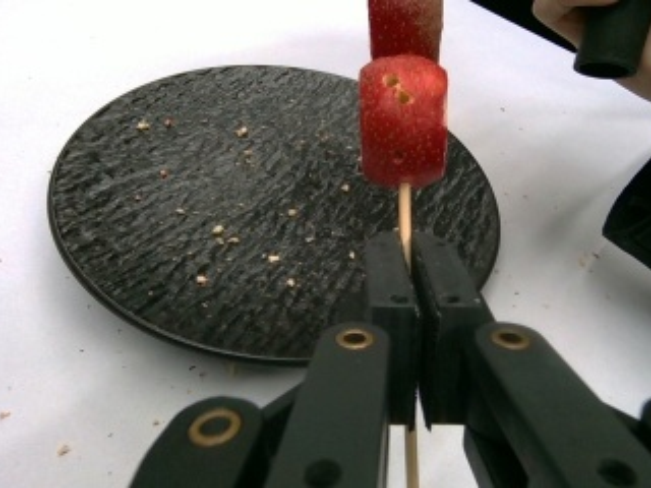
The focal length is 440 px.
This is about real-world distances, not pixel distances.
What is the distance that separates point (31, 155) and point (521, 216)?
26.9cm

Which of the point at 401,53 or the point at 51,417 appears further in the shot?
the point at 51,417

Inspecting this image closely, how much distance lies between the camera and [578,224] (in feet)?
0.841

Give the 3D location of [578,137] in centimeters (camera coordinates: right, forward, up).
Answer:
(19.7, 32.8, 8.3)

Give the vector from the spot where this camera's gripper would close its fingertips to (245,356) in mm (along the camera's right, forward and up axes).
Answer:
(-45, 37, -30)

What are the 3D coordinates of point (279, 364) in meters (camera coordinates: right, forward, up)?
(-0.015, 0.150, -0.041)

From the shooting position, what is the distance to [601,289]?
222 millimetres

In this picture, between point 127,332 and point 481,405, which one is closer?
point 481,405

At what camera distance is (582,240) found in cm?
24.7

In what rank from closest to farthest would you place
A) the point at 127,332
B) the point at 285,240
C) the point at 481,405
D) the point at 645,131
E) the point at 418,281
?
1. the point at 481,405
2. the point at 418,281
3. the point at 127,332
4. the point at 285,240
5. the point at 645,131

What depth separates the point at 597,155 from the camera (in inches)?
12.34

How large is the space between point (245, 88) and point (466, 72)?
20.9 cm

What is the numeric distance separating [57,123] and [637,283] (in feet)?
1.092

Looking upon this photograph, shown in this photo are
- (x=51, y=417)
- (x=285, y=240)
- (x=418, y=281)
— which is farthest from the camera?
(x=285, y=240)

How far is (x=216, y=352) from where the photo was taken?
0.489 feet

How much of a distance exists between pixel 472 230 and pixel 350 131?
102 millimetres

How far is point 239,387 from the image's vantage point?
0.543ft

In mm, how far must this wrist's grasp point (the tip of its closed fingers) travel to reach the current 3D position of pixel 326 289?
76

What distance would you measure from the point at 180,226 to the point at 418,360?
14.5 centimetres

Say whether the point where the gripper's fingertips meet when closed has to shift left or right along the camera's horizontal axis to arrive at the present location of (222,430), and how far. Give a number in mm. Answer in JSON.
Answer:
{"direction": "left", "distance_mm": 32}

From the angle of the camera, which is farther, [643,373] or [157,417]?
[643,373]

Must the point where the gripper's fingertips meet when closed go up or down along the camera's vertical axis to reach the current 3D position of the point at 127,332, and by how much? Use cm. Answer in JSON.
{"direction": "down", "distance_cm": 2.7}

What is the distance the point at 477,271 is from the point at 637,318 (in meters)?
0.097

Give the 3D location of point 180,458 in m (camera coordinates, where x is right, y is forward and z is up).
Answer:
(-0.017, 0.054, -0.026)

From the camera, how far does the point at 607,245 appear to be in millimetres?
247

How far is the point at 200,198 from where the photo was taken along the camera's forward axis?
0.215 metres

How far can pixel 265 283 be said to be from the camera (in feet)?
0.605
